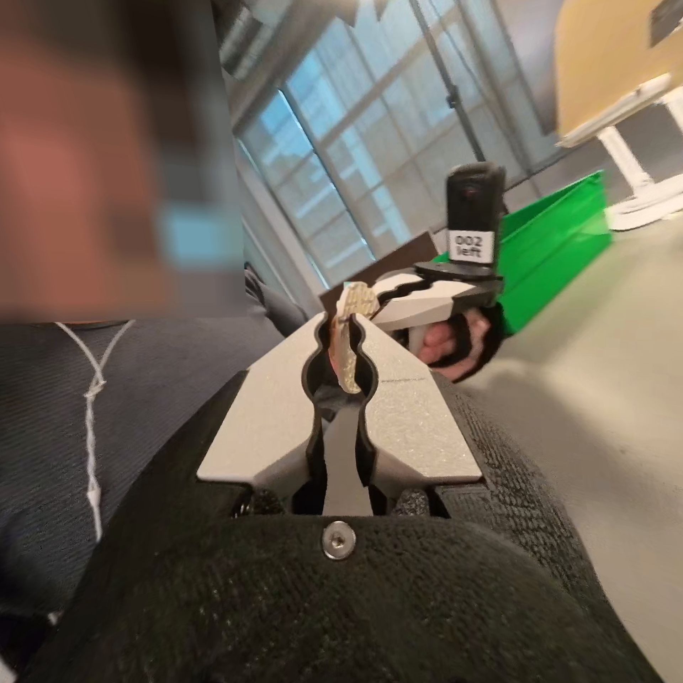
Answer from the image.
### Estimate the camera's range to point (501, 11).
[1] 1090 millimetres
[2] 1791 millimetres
[1] 1090 millimetres

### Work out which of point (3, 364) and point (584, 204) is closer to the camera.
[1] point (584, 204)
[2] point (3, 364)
[2] point (3, 364)

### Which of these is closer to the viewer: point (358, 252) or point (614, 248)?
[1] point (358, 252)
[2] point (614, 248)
[2] point (614, 248)

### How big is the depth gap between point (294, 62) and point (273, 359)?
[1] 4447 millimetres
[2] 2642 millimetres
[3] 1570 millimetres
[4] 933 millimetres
[2] 2642 millimetres

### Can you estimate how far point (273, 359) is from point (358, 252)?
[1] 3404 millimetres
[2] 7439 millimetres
[1] 3404 millimetres

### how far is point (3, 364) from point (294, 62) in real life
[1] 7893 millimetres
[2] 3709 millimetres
[2] 3709 millimetres

